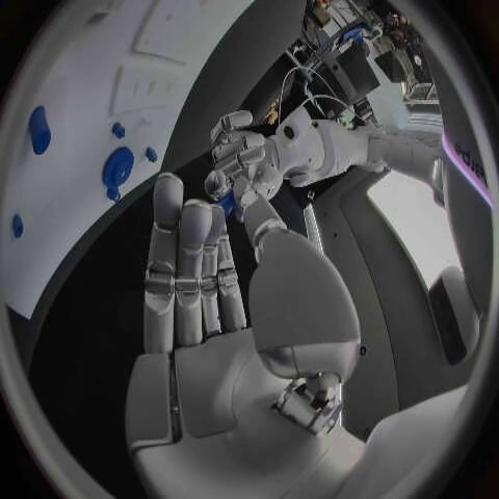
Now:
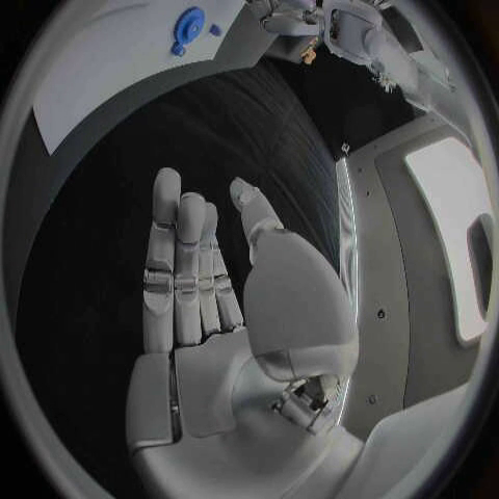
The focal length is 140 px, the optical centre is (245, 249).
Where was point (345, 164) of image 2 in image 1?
[312, 210]
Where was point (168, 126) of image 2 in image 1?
[134, 209]
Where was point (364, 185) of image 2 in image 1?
[331, 228]
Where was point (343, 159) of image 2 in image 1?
[310, 206]
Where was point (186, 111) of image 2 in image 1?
[151, 191]
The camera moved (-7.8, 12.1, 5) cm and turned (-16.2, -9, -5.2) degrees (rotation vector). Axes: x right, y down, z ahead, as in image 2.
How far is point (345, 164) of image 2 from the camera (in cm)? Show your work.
Same point in image 1: (312, 210)
Lens distortion: too large to triangulate
Estimated depth ≈ 210.6 cm
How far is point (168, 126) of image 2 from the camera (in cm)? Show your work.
Same point in image 1: (134, 209)
Lens distortion: too large to triangulate
Estimated depth ≈ 56.3 cm
